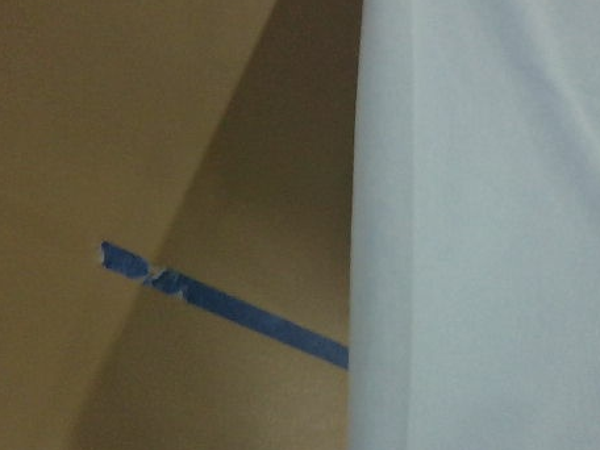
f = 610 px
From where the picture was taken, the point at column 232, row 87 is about 24 cm away.
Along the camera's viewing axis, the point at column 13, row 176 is 23 cm out.
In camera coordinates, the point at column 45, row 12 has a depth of 23 cm.
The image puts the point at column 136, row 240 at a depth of 24 cm.
